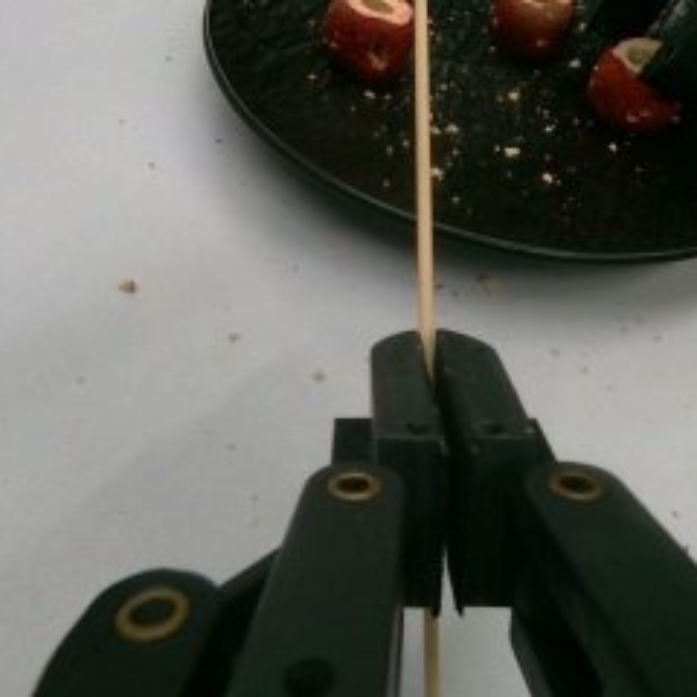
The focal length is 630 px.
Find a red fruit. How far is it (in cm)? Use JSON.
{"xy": [631, 106], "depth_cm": 20.1}
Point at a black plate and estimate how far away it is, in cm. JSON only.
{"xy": [570, 190], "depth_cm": 18.7}
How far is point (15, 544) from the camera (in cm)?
12.7
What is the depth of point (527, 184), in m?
0.187
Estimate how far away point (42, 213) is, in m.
0.177
